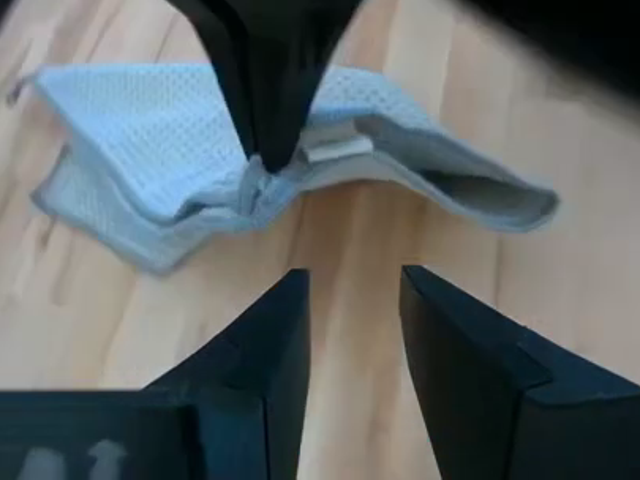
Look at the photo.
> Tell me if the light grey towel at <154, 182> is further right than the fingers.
no
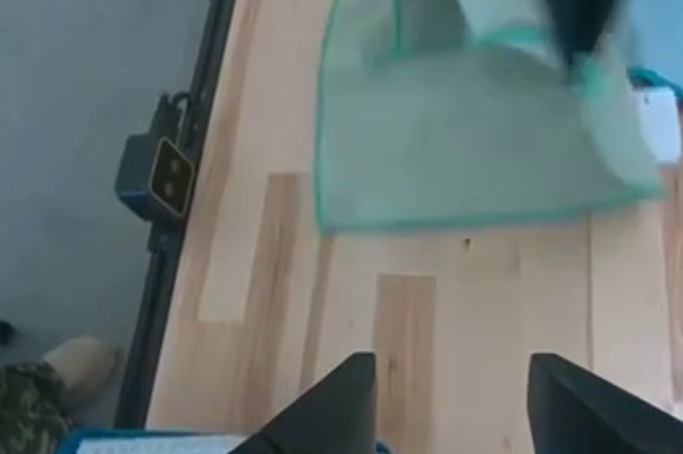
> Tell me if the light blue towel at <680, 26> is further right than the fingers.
yes
